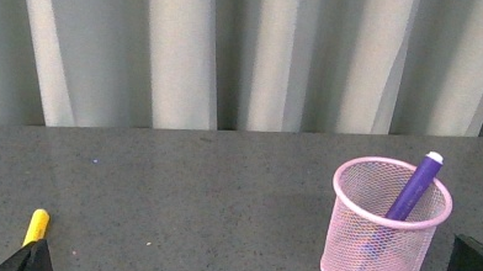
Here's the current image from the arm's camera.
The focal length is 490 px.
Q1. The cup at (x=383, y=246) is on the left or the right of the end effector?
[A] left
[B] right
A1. B

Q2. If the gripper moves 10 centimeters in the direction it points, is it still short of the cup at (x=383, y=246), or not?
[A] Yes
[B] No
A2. A

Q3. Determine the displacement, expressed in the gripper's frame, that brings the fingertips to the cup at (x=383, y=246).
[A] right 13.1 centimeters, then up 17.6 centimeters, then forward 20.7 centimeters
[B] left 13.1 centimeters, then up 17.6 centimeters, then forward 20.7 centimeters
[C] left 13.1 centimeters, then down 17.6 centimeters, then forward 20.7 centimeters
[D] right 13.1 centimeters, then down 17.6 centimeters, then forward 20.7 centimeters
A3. D

